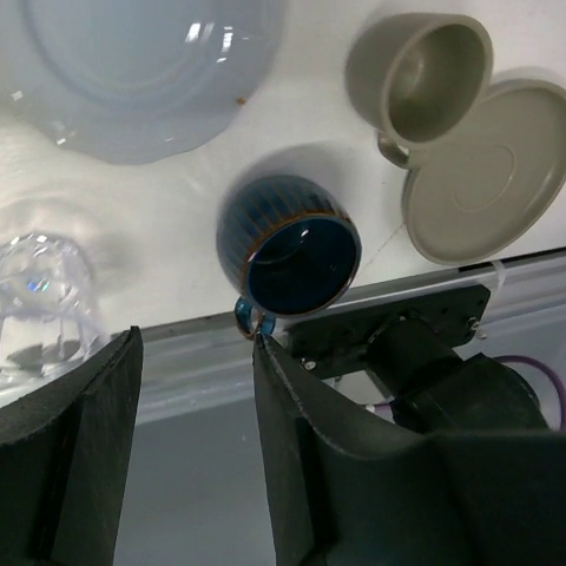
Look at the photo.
If the beige cup at pixel (420, 67) and the blue cup at pixel (289, 242) swapped places, on which side of the beige cup at pixel (420, 67) would the blue cup at pixel (289, 242) then be in the image, right or left?
[A] left
[B] right
Answer: B
A guess about which side of the beige cup at pixel (420, 67) the blue cup at pixel (289, 242) is on turned out correct. Which side was guessed, left or right?
[A] left
[B] right
Answer: A
